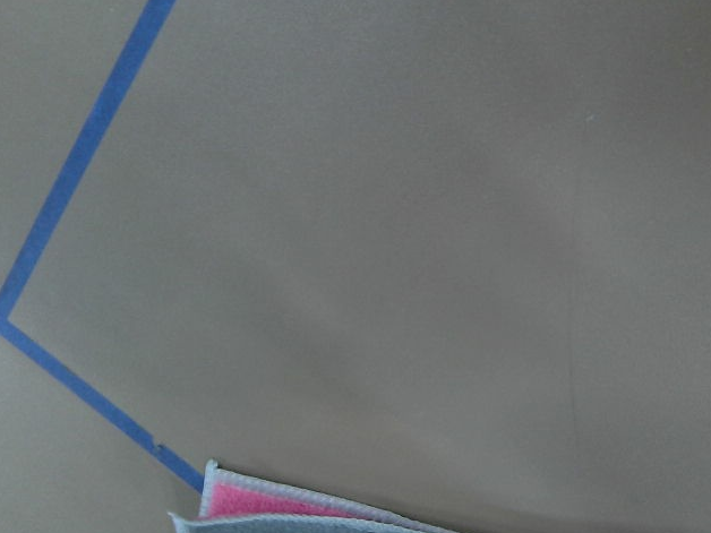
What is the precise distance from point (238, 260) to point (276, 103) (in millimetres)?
70

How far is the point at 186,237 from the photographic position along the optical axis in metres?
0.236

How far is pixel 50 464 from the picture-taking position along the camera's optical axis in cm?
28.3

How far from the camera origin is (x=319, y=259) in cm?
22.7

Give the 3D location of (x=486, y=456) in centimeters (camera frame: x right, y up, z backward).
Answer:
(5.9, -8.6, -23.5)

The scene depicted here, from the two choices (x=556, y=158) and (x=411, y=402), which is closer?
(x=556, y=158)

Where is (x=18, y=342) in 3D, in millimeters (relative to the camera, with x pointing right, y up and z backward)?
(-172, -39, -267)

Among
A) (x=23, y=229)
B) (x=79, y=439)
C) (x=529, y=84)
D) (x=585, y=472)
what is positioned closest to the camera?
(x=529, y=84)

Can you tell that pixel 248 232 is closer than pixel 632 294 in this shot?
No

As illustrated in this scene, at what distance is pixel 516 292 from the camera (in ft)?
0.705

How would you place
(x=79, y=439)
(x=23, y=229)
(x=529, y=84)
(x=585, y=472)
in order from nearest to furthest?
(x=529, y=84)
(x=585, y=472)
(x=23, y=229)
(x=79, y=439)

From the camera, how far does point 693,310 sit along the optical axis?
0.204 metres

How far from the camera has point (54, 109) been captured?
0.765ft

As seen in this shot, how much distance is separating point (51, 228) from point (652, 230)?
0.263 m

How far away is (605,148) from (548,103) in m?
0.027

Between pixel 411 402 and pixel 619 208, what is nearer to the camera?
pixel 619 208

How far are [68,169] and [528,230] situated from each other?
0.672 feet

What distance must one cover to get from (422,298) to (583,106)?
96 mm

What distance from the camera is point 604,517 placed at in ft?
0.759

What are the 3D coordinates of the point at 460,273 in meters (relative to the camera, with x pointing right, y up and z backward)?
(0.044, -0.003, -0.217)

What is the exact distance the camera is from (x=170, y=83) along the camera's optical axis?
22.0 cm

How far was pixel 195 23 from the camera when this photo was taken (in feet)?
0.697

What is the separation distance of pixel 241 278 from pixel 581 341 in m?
0.148
